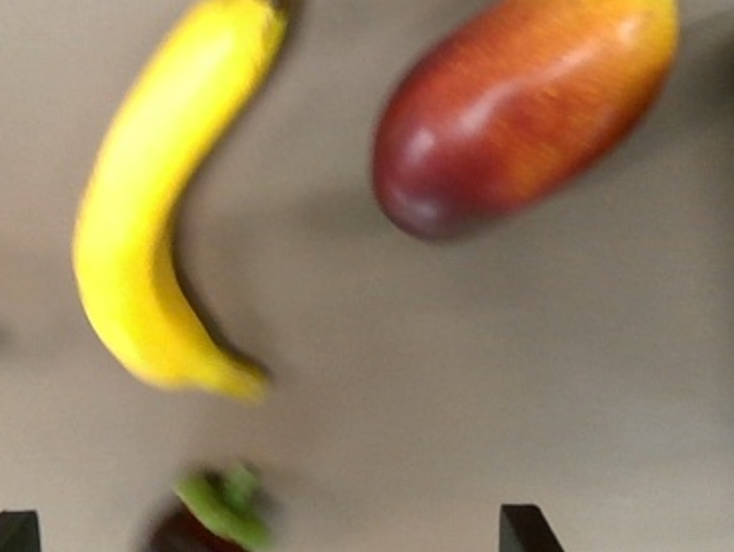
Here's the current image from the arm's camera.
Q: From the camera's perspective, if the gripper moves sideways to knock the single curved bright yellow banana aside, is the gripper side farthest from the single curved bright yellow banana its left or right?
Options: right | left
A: right
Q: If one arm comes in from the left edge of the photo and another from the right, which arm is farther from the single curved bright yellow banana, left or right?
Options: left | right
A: right
